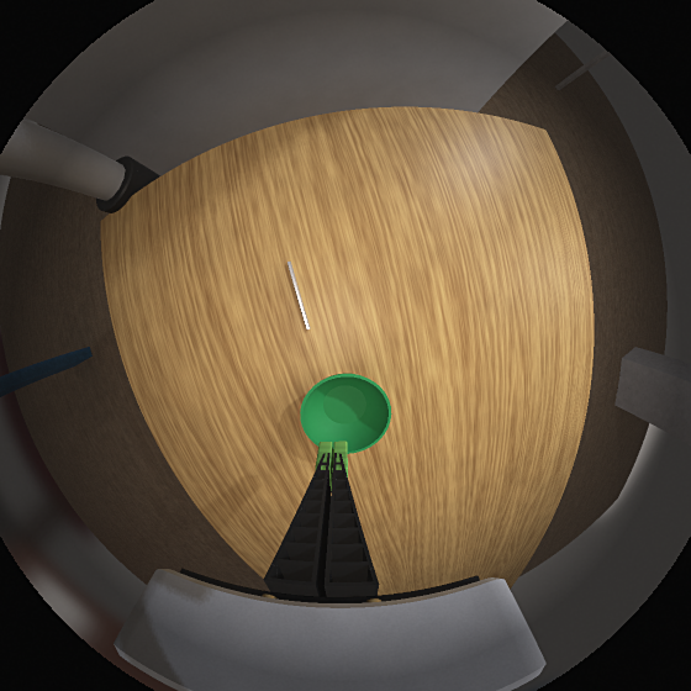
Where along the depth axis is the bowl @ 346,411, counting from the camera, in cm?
Roughly 27.4 cm.
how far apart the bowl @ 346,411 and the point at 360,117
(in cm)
Roughly 36.1 cm.
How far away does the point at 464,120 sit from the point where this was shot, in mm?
Roughly 209 mm.
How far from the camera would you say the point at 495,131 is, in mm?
Roughly 212 mm.
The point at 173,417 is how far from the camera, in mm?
Roughly 272 mm.
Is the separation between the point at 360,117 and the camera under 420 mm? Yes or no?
Yes.
